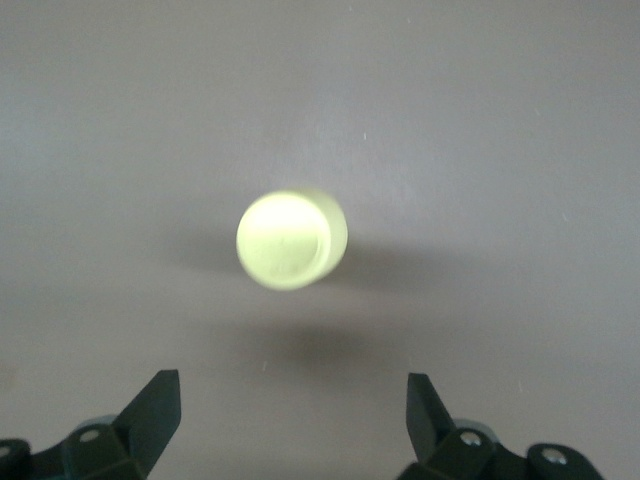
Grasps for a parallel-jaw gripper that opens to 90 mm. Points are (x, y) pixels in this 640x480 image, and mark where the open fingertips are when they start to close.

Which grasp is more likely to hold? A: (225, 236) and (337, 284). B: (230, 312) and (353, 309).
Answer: A

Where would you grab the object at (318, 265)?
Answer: [[265, 184], [313, 293]]

